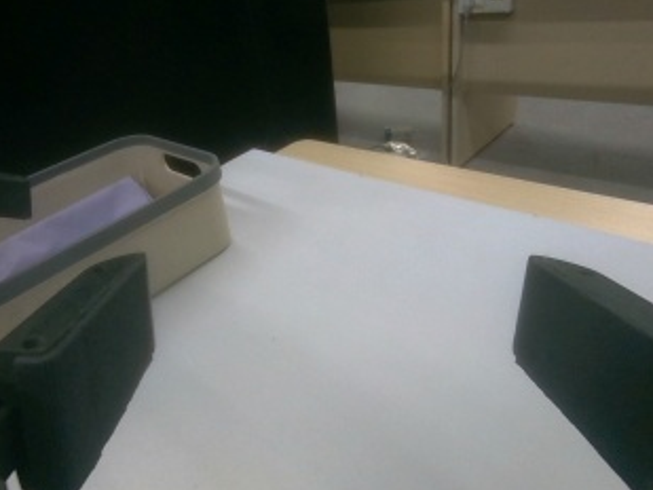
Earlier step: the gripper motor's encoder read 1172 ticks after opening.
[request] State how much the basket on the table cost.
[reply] The photo can't show what the basket cost, so I can't tell.
[request] Tell me the distance between the camera and the bin at (159, 218).
[reply] 38.1 cm
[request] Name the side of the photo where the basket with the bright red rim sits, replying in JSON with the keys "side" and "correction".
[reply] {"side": "left", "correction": "The basket's rim is grey, not bright red."}
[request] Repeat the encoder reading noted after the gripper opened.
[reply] 1172 ticks
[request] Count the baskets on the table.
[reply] One basket
[request] is the spot at pixel (119, 87) closer than 200 cm to the camera
Return a boolean.
[reply] true
